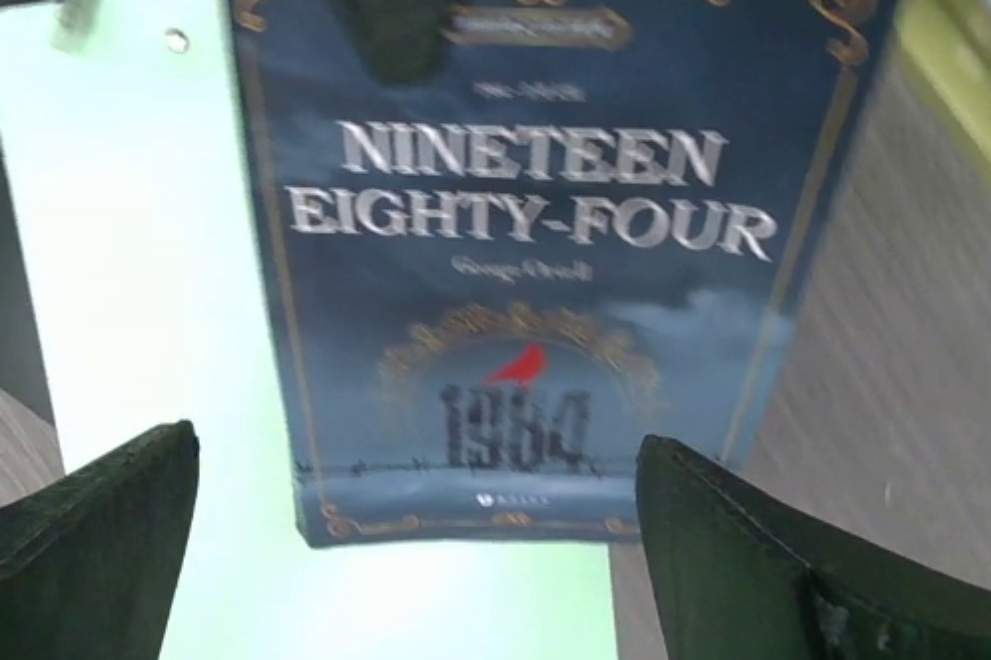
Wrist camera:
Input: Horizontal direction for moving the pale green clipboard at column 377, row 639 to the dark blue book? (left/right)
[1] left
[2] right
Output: [2]
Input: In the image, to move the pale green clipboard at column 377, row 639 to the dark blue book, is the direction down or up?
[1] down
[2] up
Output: [2]
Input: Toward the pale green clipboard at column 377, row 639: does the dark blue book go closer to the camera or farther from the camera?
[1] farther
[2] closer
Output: [1]
